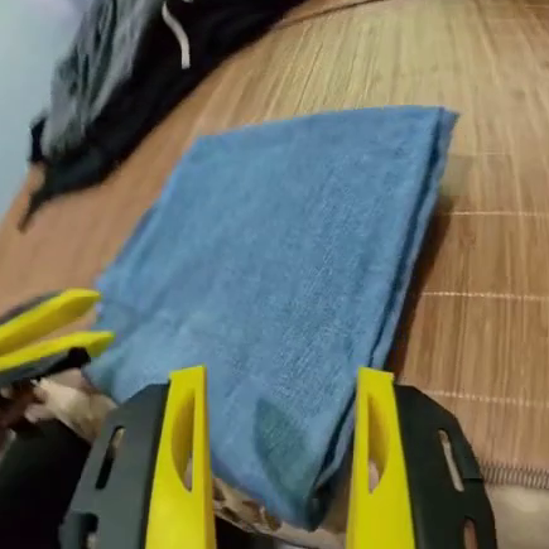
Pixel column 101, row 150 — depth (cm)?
63.4

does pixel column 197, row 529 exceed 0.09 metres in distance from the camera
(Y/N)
N

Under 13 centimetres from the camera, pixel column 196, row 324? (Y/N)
N

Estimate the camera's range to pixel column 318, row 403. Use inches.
6.8

